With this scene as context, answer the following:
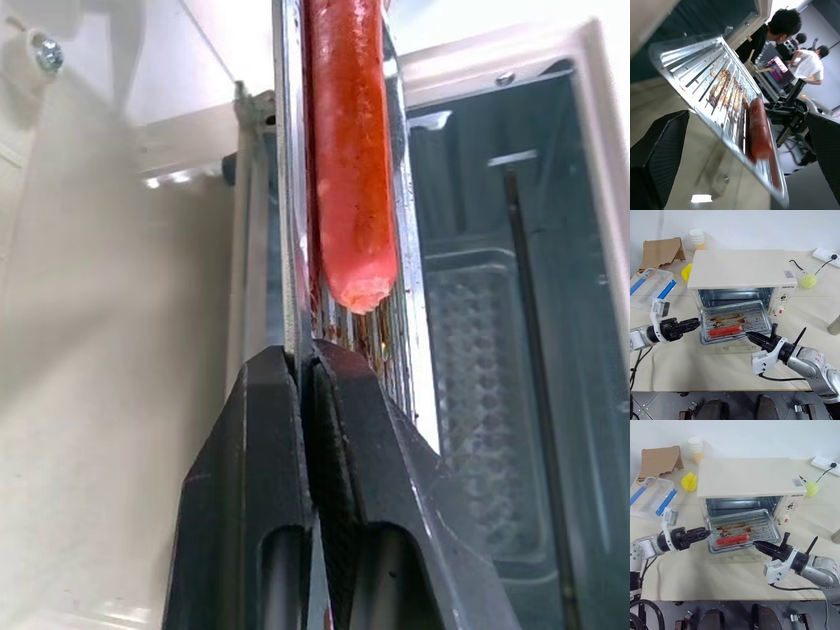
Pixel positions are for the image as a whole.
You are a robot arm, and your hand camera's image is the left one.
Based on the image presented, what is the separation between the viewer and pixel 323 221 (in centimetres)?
10.6

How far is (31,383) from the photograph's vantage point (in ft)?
0.58

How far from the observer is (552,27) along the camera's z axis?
0.23 metres

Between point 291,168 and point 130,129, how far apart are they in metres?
0.20

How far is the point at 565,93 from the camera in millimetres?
238

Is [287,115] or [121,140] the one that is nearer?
[287,115]

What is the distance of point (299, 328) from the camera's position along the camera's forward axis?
92mm

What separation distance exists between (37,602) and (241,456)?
15.6 centimetres

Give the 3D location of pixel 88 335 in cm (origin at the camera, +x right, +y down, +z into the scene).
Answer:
(-9.7, 0.9, 21.4)

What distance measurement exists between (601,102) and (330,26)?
15.2 cm

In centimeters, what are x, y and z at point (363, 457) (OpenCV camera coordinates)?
(0.6, 1.8, 6.5)

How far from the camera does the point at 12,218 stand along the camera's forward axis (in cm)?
17.8

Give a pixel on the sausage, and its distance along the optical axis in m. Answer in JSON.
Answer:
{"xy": [346, 157], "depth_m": 0.106}

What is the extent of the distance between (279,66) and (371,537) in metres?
0.09

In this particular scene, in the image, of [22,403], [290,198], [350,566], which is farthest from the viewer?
[22,403]

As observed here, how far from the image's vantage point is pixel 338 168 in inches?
4.16

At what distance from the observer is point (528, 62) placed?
0.24 metres

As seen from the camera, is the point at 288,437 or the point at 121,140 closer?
the point at 288,437
